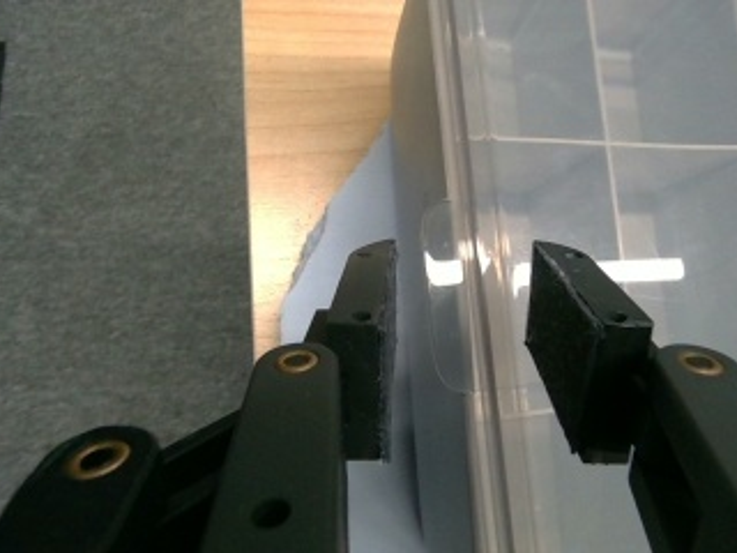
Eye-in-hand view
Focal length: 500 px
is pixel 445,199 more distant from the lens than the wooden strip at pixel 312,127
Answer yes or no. No
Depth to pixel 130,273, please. 82.4 centimetres
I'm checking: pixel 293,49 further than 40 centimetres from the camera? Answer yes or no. No
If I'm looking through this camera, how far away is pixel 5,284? 79.9 centimetres
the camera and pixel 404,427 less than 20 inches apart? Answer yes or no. Yes
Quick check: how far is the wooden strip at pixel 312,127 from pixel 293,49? 3.7 centimetres
